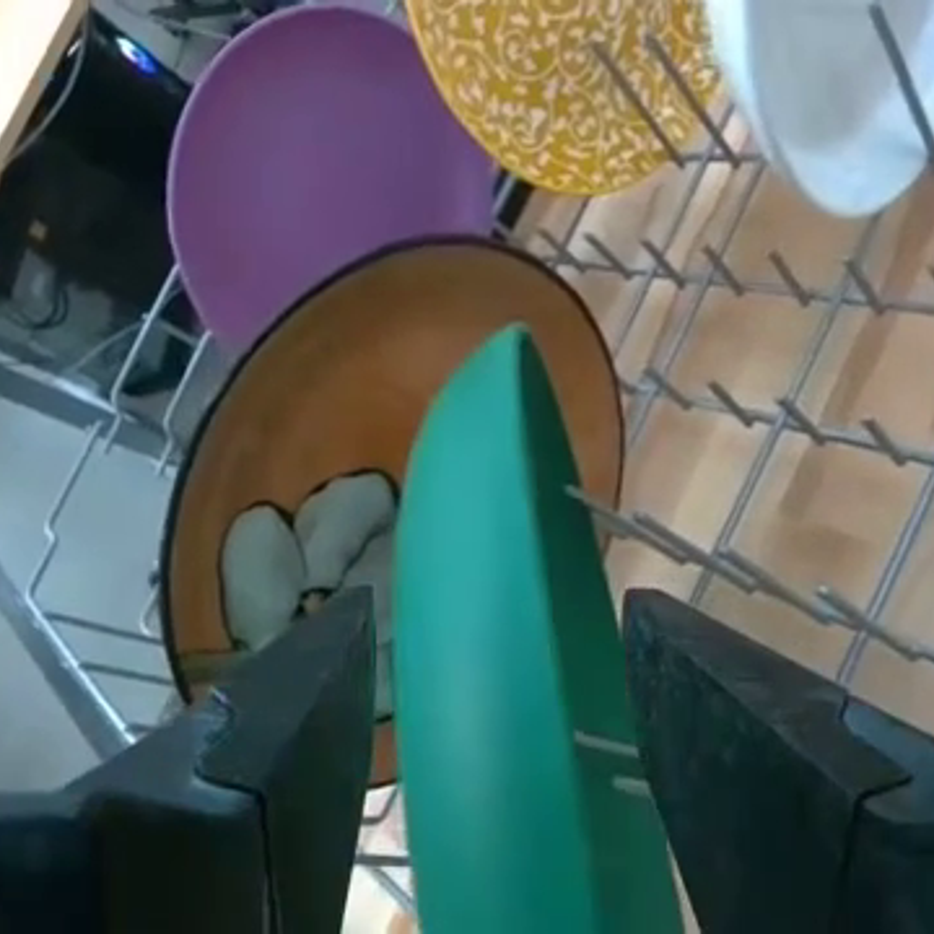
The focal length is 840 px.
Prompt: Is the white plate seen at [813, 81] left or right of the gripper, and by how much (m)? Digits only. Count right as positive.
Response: +0.125

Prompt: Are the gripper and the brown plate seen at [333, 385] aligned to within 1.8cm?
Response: no

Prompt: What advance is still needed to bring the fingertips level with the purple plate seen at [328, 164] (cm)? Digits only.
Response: 36.7

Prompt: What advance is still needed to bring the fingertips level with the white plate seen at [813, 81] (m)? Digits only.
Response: 0.226

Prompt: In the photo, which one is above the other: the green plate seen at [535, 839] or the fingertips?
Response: the fingertips

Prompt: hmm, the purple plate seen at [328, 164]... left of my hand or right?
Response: left

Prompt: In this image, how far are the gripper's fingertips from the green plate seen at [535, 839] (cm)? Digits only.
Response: 3.5

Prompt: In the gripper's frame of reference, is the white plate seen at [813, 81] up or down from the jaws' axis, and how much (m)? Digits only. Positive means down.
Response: -0.085

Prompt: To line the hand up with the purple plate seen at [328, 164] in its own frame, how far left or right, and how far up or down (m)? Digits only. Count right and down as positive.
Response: (-0.062, -0.058)

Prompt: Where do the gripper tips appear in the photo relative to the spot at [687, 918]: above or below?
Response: above

